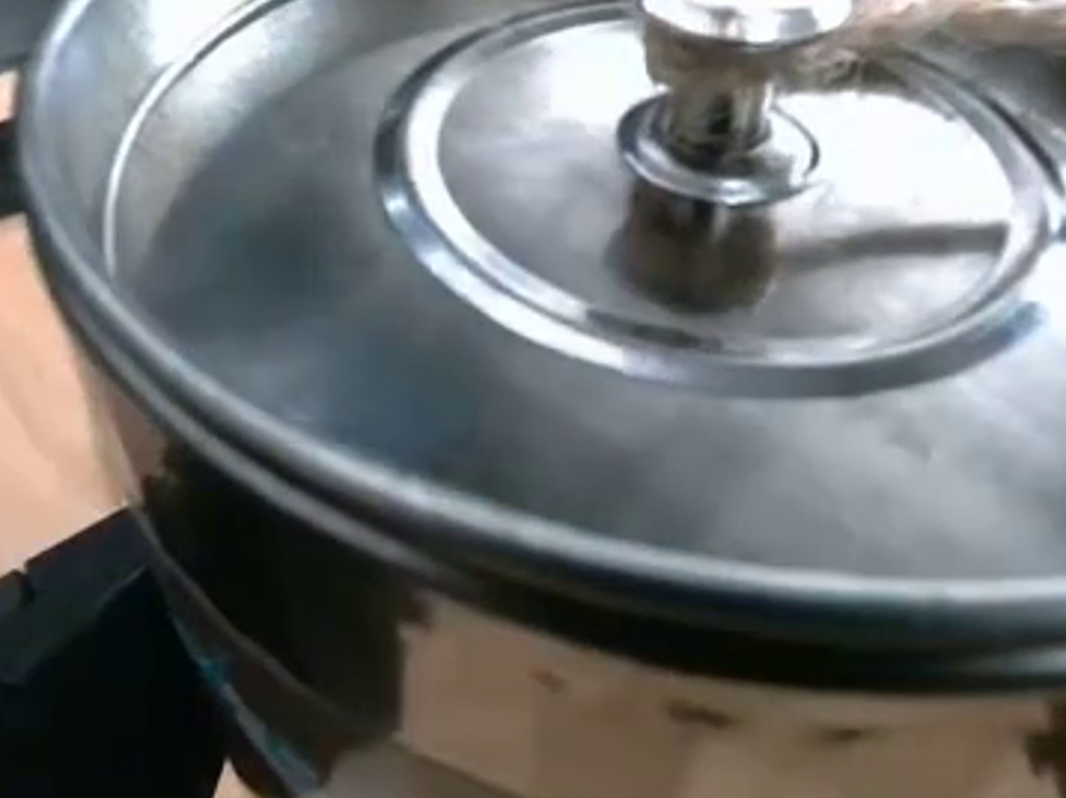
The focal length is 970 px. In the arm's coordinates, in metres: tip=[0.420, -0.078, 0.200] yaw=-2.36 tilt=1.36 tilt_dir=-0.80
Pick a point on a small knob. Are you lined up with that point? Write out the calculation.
Small knob: pixel (736, 1)
Going straight down, the gripper lands at: (641, 480)
Error right in the picture ≈ 0.003 m
Error up in the picture ≈ 0.003 m
Picture right, in the arm's axes = (cos(yaw), sin(yaw)) = (cos(-2.36), sin(-2.36)) = (-0.710, -0.704)
Picture up, in the arm's axes = (-sin(yaw), cos(yaw)) = (0.704, -0.710)
Move = error right × picture right + error up × picture up = 0.003 × (-0.710, -0.704) + 0.003 × (0.704, -0.710) = (0.000, -0.004) m
Target = tip + move = (0.420, -0.078) + (0.000, -0.004) = (0.420, -0.082) m
Distance to move = √(0.000² + (-0.004)²) = 0.004 m
Lined up (within 0.02 m)? 0.004 < 0.02, so yes
